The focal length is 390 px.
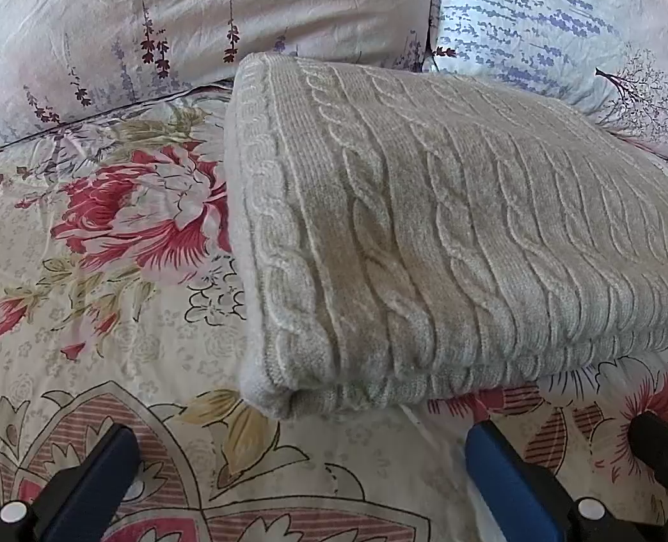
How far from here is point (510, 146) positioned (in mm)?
140

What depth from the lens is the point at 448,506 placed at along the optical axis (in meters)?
0.097

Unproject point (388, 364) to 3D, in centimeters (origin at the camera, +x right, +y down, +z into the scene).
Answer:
(1.4, 2.3, 9.5)

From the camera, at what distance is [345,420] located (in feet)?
0.377

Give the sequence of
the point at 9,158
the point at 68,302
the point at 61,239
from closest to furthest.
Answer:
the point at 68,302 < the point at 61,239 < the point at 9,158

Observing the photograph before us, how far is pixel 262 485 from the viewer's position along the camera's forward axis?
99 mm

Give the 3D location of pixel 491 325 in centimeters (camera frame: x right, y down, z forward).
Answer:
(4.5, 1.4, 10.5)

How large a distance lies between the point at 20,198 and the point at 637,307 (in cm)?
32.6

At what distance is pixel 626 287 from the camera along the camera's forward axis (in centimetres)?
11.3

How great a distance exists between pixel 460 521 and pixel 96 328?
0.144 meters

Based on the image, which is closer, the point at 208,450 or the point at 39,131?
the point at 208,450

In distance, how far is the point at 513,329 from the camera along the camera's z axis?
105mm

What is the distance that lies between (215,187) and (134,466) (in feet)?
0.462

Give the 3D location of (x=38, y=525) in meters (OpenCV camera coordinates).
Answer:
(-0.060, 0.050, 0.050)

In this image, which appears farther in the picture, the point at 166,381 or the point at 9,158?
the point at 9,158

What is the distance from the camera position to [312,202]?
0.367 ft

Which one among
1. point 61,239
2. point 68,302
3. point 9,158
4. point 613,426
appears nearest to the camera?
point 613,426

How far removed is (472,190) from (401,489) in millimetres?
99

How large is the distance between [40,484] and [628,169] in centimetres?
29.9

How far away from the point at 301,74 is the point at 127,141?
132 millimetres

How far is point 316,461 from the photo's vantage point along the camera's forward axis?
0.346ft

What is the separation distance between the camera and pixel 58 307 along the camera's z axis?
0.136 m
